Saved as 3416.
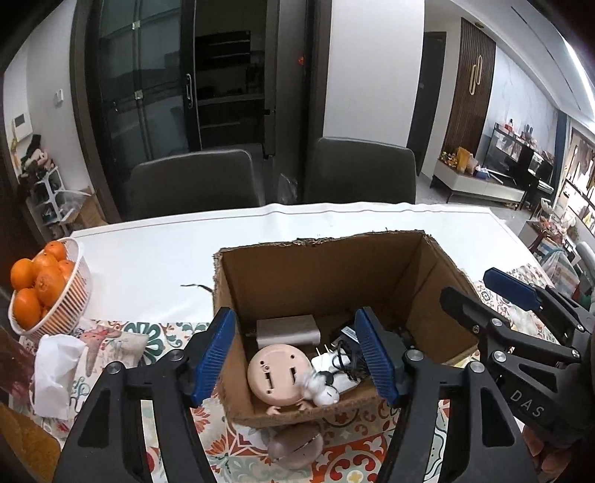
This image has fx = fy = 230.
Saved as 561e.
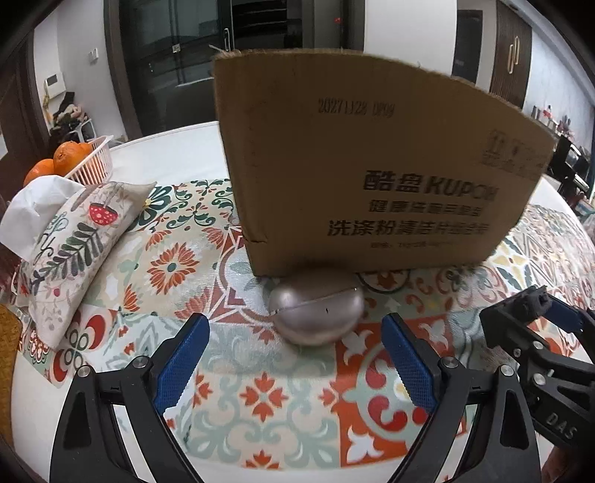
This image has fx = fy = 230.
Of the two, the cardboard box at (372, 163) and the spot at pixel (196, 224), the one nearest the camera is the cardboard box at (372, 163).
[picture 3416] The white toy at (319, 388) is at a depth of 0.20 m.
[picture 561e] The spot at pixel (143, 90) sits 1.00 m from the camera.
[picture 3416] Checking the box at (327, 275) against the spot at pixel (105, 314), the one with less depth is the box at (327, 275).
